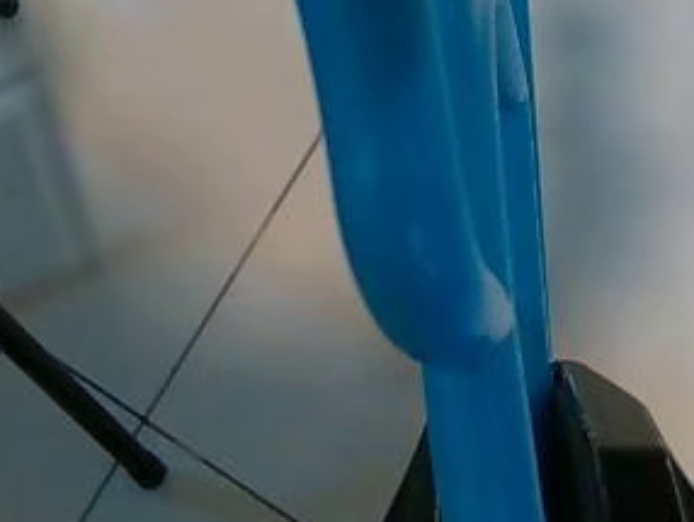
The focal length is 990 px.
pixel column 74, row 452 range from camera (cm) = 77.1
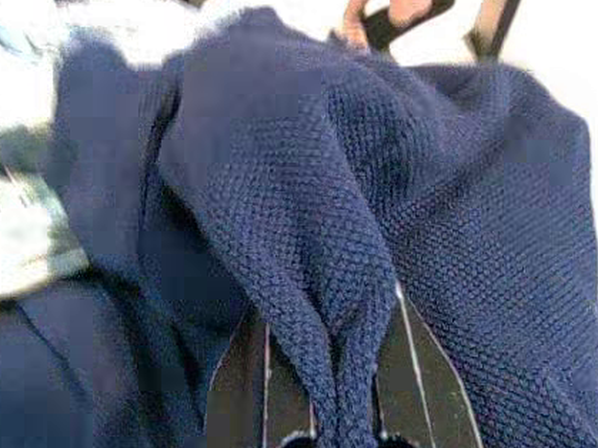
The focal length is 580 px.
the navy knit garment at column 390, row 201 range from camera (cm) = 10.8
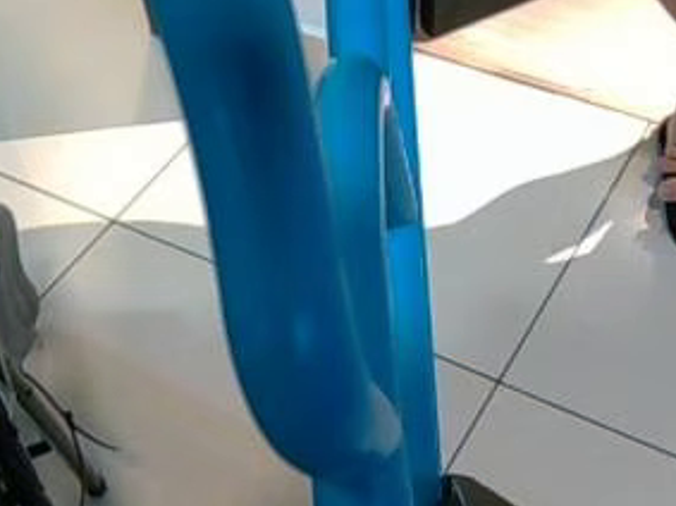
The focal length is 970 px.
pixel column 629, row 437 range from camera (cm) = 100.8
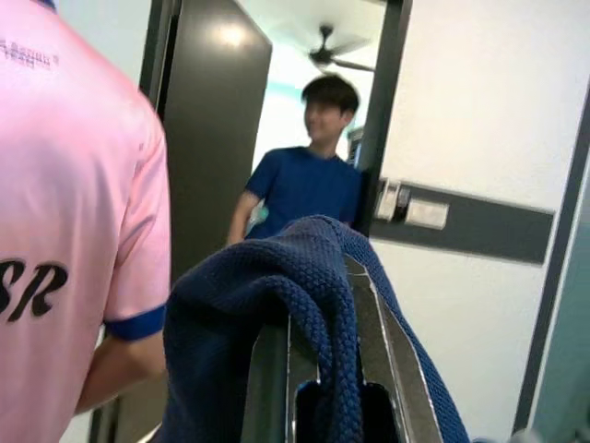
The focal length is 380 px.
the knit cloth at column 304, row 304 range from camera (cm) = 7.1
